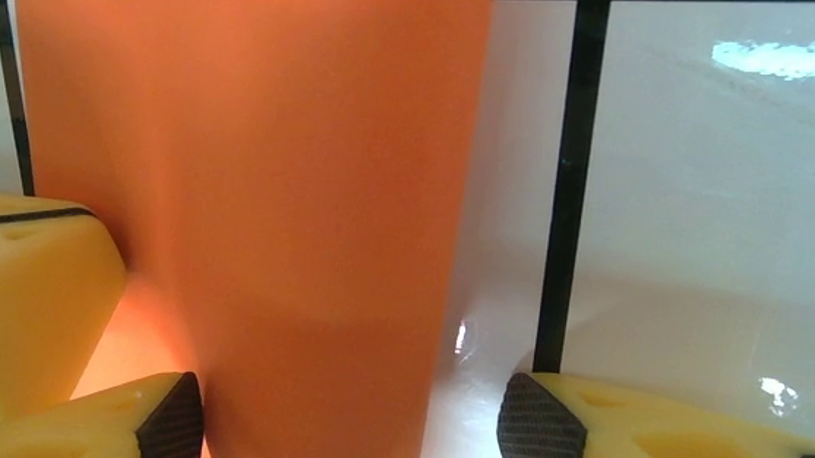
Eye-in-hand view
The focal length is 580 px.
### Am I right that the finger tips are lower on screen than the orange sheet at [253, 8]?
yes

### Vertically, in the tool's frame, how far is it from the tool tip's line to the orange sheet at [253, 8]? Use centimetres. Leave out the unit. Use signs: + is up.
+5.9

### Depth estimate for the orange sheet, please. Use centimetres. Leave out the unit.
7.9

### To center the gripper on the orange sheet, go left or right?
left

